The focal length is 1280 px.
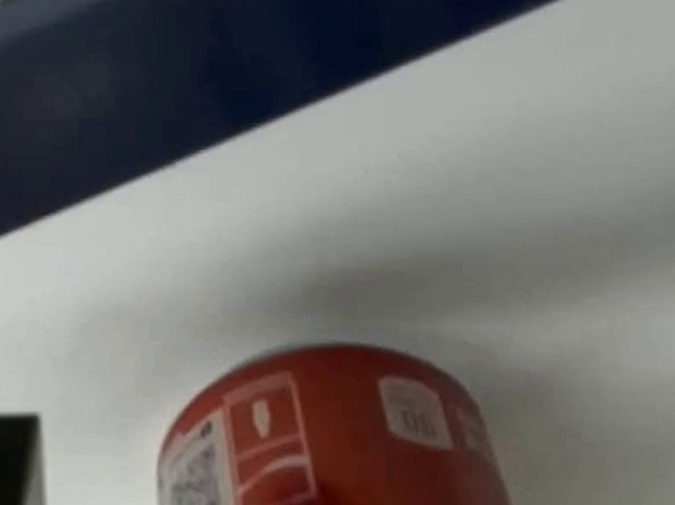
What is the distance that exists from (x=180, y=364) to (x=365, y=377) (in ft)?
0.10

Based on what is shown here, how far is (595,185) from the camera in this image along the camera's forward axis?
19.3 centimetres

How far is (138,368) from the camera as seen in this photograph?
20.0cm

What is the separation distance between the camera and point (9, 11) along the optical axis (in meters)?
0.23

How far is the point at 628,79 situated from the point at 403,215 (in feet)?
0.12

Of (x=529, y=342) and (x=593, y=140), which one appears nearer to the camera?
(x=593, y=140)

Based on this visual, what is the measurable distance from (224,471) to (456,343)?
48mm

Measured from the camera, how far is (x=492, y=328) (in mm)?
207

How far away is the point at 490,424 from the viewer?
22.0 cm

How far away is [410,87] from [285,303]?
1.54 inches

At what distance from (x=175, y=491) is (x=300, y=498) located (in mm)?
25

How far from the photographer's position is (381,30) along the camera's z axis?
18.4 centimetres

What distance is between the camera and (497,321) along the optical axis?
206 mm

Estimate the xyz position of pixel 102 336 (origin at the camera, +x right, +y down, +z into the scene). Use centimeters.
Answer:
(-3.7, 1.3, 19.5)

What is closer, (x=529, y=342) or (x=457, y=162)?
(x=457, y=162)

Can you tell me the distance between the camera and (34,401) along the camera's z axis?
0.659 feet

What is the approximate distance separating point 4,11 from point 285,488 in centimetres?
11.1

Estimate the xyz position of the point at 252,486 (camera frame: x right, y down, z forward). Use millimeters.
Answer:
(-12, 32, 172)

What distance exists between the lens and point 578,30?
178 mm

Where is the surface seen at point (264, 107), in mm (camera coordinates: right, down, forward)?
(-11, -20, 181)
